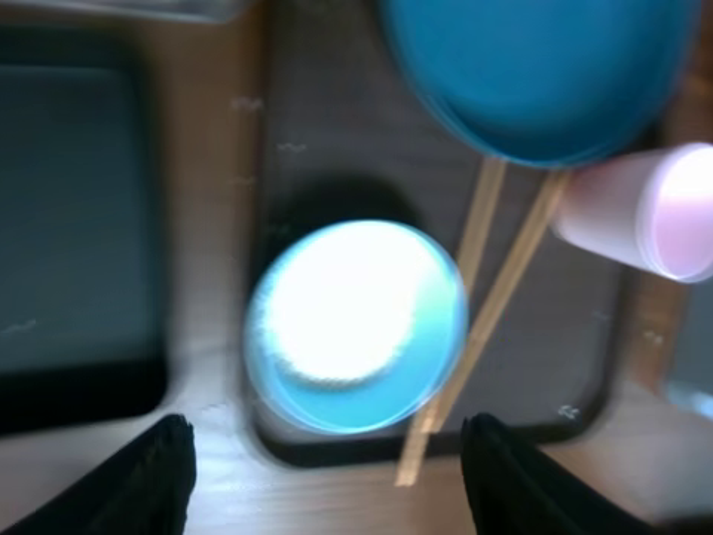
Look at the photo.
The correct sideways move for the gripper to line up with the black tray near column 5, row 274 is to the left.
For the pale whitish cup near column 655, row 207 to get to the black tray near column 5, row 274, it must be dragged across the image to the left.
